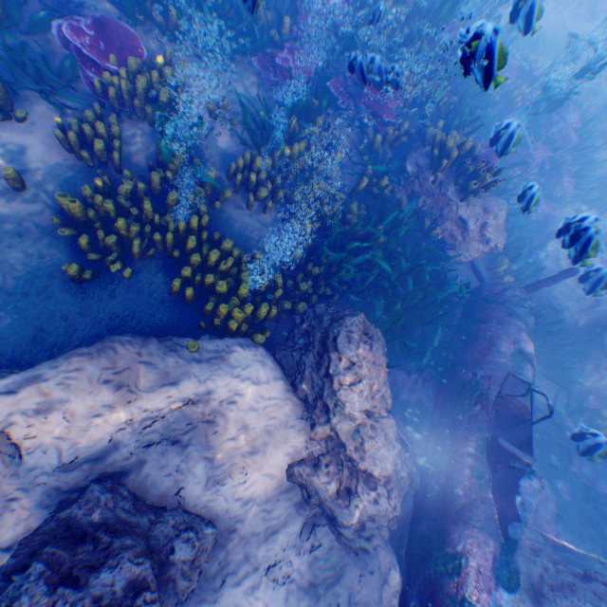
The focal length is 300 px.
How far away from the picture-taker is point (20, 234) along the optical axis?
4.15 metres

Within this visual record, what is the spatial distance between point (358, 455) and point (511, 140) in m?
5.96

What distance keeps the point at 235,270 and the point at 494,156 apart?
7098mm

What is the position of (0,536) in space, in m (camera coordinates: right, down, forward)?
(-2.94, 2.26, 2.95)

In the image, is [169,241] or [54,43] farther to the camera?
[54,43]

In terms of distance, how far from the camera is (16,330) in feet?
12.5

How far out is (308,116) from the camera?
6797 mm

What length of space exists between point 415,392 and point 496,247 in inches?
174

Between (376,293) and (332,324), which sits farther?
(376,293)

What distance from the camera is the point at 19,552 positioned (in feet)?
8.19

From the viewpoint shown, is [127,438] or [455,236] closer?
[127,438]

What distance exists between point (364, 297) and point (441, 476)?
10.4 feet

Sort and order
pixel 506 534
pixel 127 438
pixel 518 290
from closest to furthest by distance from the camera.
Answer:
pixel 127 438 → pixel 506 534 → pixel 518 290

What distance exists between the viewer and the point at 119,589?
246 centimetres

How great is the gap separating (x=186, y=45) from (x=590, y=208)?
48.5ft

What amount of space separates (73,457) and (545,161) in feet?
49.8

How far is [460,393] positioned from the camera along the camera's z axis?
509 centimetres

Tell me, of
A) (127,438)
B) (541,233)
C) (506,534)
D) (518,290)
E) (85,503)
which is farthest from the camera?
(541,233)

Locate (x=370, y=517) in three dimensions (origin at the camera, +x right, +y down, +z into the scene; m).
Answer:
(0.85, 2.73, 3.87)

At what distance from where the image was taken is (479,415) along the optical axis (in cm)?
458

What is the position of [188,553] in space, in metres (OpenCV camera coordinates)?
(-1.13, 2.44, 2.97)

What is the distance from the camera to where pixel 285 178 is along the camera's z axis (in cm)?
625

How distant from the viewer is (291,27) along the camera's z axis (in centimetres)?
727
